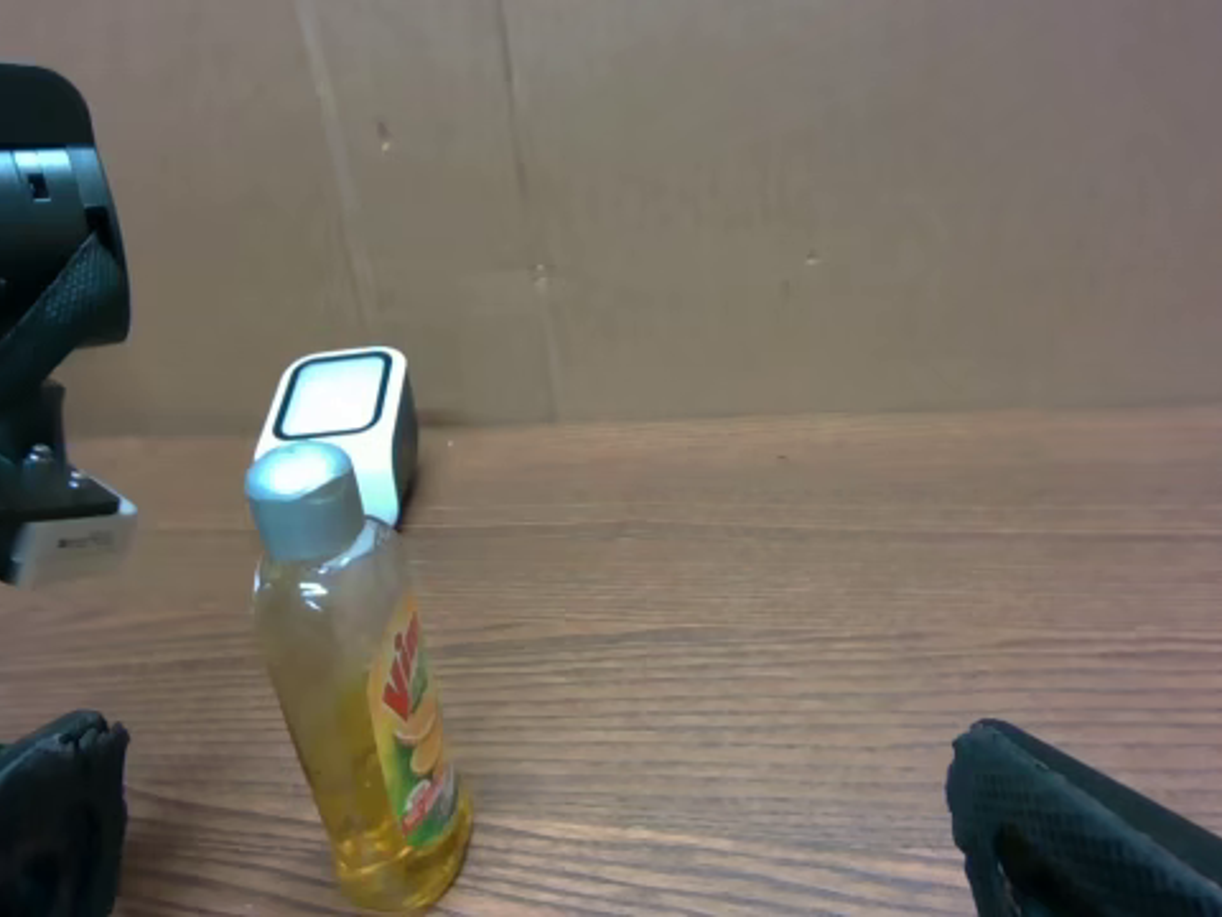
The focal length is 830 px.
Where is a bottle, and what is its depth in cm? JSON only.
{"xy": [337, 607], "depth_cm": 24.1}
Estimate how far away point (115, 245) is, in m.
0.203
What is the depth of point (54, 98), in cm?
19.2
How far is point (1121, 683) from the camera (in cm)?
33.6
